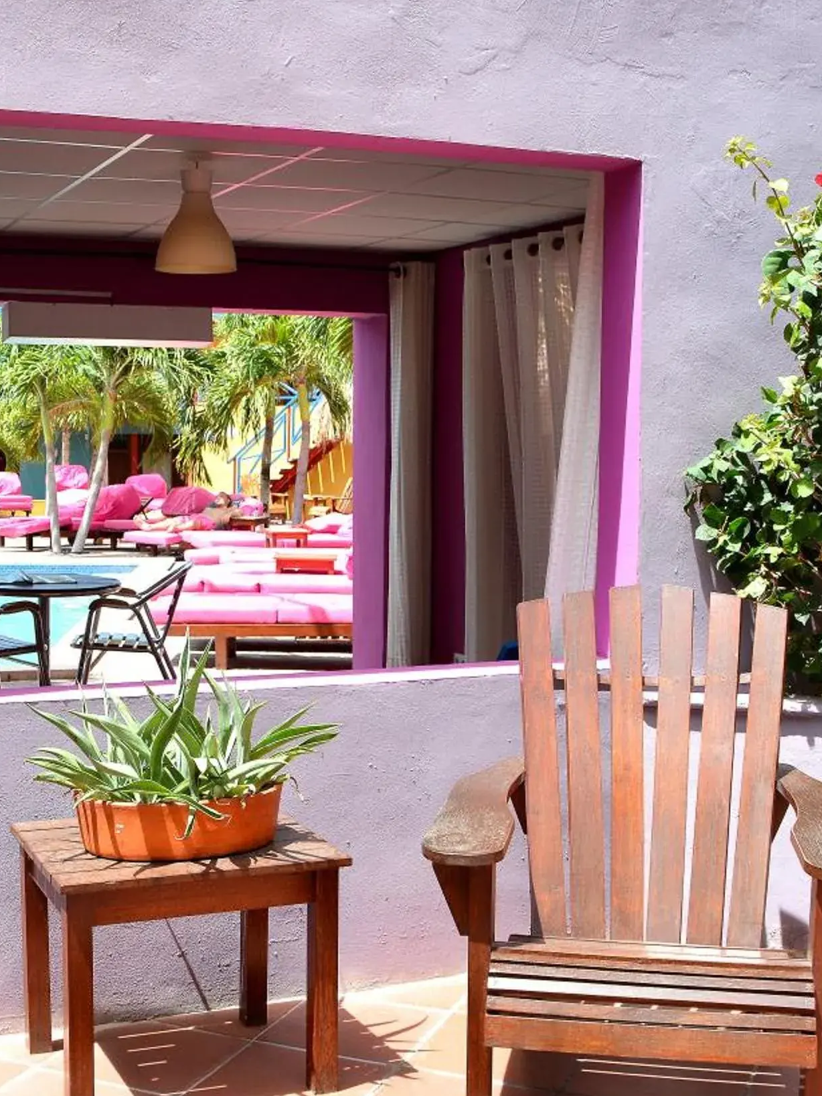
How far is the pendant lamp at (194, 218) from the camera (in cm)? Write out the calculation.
Endpoints: (195, 158), (195, 275)
Actual size ≈ 41.3 cm
Size in the image = 275 − 158 = 117 px
Focal length ≈ 1670 px
Depth = focal length × actual size / size in the image = 1670 × 41.3 / 117 = 589.5 cm
